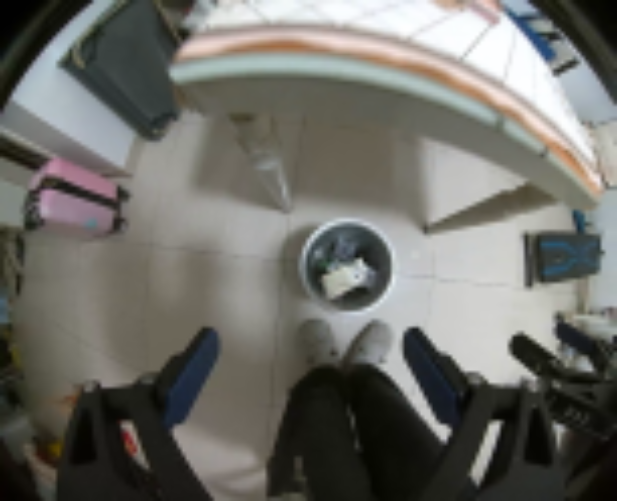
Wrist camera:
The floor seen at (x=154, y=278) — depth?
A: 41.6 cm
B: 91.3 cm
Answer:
B
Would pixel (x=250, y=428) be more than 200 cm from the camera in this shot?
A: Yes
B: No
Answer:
B
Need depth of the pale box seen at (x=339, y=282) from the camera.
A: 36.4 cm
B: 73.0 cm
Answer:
B
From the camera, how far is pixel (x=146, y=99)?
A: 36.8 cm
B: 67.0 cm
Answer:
B
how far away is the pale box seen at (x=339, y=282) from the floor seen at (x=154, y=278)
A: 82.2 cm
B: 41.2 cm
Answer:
A
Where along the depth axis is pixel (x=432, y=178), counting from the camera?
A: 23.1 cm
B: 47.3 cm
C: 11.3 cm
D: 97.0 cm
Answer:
D
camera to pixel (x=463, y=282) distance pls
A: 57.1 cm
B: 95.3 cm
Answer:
B
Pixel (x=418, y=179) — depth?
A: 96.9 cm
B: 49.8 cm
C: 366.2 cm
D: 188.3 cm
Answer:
A
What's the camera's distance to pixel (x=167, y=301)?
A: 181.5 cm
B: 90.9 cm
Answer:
B
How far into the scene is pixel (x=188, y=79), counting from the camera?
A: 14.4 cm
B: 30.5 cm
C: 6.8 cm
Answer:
A
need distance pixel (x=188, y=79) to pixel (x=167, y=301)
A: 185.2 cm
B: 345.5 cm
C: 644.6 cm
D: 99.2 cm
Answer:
D
